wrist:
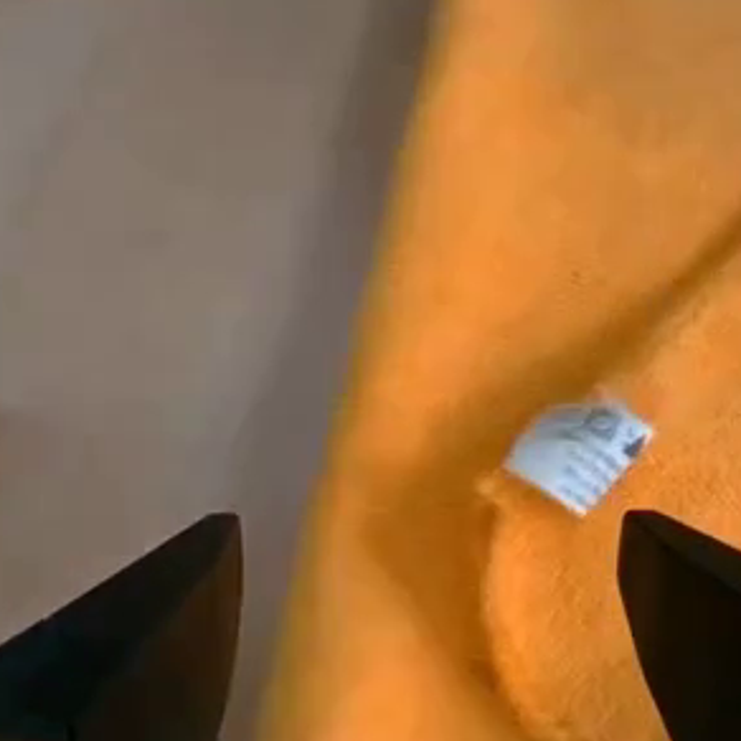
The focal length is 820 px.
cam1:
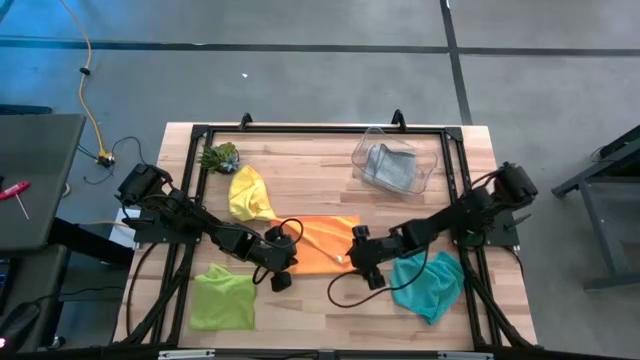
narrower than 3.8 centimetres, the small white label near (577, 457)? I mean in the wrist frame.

Yes.

